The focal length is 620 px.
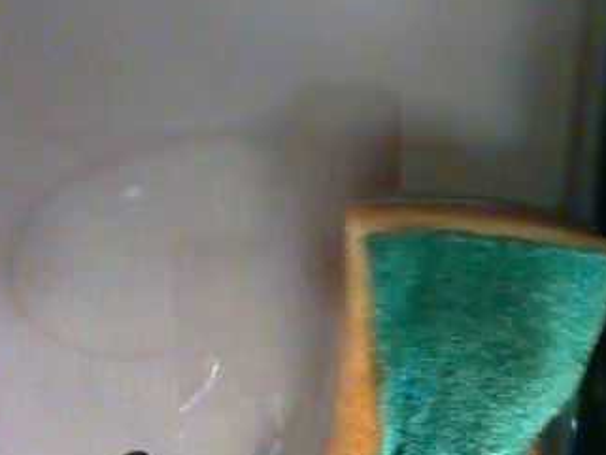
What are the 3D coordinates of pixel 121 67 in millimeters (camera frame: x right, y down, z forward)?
(-36, -33, 135)

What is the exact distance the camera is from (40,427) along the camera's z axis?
0.481 ft

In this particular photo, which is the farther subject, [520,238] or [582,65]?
[582,65]

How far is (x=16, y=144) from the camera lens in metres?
0.139

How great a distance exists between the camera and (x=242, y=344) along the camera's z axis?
0.141 metres

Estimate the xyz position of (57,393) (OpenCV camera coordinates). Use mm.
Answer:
(-54, 37, 145)

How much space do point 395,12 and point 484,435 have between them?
88 mm

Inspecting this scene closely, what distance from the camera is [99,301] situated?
142 mm

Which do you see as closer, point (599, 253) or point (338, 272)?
point (599, 253)

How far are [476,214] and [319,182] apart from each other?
35 millimetres

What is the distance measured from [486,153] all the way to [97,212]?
0.277ft

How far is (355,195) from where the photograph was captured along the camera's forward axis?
135 mm

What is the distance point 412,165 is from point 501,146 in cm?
2.0

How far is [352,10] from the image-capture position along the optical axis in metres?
0.130

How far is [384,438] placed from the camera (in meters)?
0.113

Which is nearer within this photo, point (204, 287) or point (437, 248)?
point (437, 248)

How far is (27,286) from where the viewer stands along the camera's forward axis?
0.143m

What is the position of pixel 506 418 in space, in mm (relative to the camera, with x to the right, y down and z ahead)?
(38, 36, 108)

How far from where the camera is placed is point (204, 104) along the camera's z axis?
13.5cm
